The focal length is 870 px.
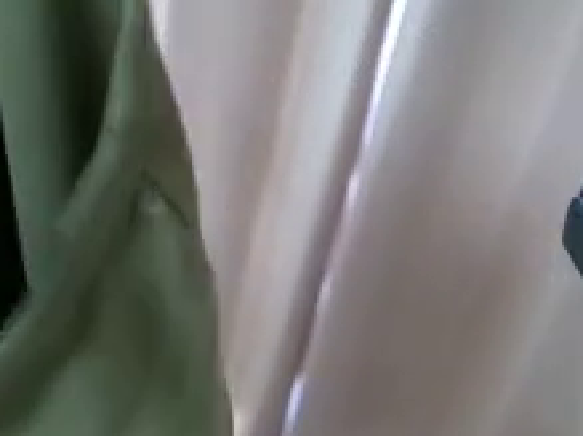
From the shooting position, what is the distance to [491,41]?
0.571 metres

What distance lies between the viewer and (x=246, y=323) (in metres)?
0.871

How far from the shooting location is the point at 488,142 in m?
0.612

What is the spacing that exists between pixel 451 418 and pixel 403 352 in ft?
0.254

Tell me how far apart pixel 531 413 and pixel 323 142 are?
0.285 meters

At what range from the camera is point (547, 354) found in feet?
2.270

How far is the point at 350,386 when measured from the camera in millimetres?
838

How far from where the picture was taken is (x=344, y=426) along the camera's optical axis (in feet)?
2.887

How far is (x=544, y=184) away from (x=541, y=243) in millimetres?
51

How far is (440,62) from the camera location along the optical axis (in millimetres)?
592

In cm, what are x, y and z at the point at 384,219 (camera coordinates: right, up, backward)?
(7.2, -0.1, -69.3)

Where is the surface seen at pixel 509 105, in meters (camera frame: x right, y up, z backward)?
(0.142, 0.074, -0.589)

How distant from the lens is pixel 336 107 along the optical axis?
64.9cm

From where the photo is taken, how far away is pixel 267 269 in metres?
0.798

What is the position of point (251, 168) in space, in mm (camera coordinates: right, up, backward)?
(-34, 41, -726)

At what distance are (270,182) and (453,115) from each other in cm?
17.6
